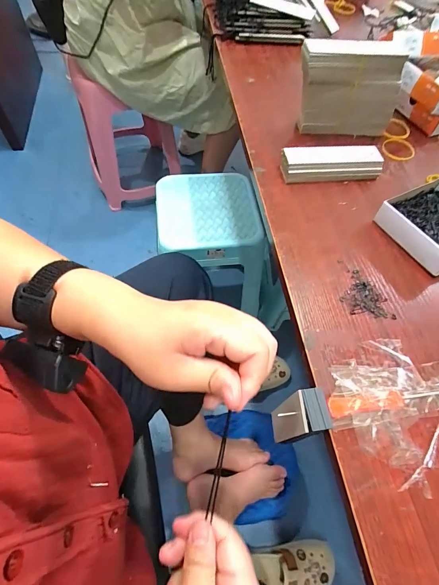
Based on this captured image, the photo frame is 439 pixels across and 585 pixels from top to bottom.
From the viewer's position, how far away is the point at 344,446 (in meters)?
0.24

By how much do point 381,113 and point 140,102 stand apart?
81.4 cm

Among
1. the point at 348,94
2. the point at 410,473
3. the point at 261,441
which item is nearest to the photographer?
the point at 410,473

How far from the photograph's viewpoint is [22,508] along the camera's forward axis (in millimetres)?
198

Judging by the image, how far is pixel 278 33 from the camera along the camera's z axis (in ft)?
1.97

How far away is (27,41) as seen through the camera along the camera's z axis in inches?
81.29

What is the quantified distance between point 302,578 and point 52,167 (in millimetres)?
1822

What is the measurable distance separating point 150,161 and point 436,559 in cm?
172.2

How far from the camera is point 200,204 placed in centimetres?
76.2

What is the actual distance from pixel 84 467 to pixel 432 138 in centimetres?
63.2

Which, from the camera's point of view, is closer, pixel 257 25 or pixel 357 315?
pixel 357 315

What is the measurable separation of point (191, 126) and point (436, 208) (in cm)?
91.2

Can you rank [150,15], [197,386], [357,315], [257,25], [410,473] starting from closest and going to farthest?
[197,386]
[410,473]
[357,315]
[257,25]
[150,15]

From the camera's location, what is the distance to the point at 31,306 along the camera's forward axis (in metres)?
0.25

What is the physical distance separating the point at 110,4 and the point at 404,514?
110.3cm

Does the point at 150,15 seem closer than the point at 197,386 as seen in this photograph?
No

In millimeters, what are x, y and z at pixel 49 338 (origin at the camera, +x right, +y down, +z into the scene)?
(-140, 37, 258)

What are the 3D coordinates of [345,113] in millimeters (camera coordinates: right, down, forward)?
(176, -250, 438)

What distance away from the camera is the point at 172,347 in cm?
19.8

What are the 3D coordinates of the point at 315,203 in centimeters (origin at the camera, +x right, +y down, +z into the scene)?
(11.7, -10.9, 38.3)

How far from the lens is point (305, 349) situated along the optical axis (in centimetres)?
28.7

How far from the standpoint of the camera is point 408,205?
1.220 ft

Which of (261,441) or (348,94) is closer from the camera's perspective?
(348,94)
